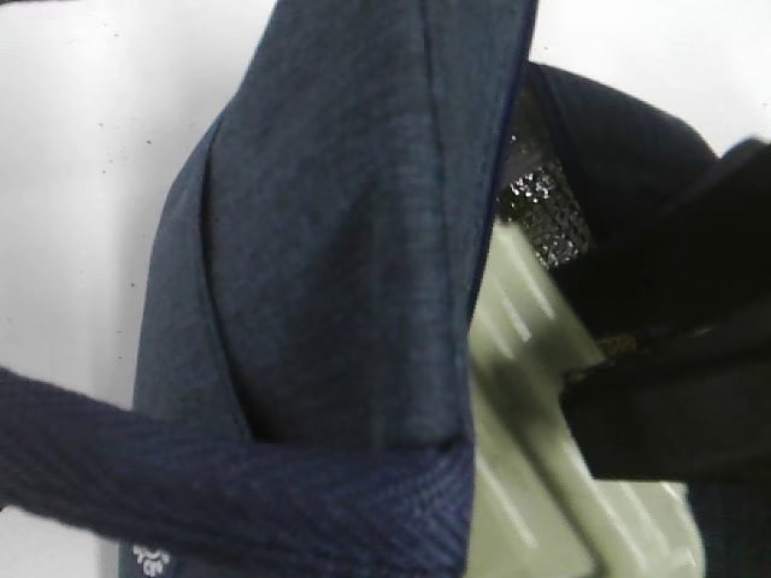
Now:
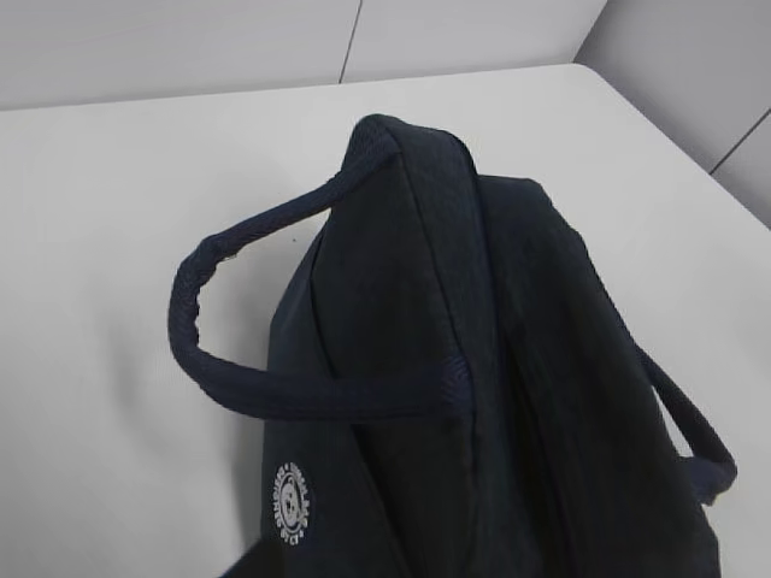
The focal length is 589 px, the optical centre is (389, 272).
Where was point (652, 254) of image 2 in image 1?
out of view
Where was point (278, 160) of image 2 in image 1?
out of view
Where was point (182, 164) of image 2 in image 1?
out of view
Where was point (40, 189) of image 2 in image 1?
out of view
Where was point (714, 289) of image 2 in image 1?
out of view
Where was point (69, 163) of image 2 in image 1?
out of view
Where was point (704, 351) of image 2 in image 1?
out of view
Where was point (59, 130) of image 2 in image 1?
out of view
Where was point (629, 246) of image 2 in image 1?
out of view
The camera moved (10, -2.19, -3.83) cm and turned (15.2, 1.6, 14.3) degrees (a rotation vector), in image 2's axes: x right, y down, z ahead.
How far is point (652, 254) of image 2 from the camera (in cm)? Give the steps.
Same point in image 1: out of view, so can't triangulate
Depth ≈ 44.7 cm
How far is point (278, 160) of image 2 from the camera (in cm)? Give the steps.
Same point in image 1: out of view, so can't triangulate
Depth ≈ 38.3 cm
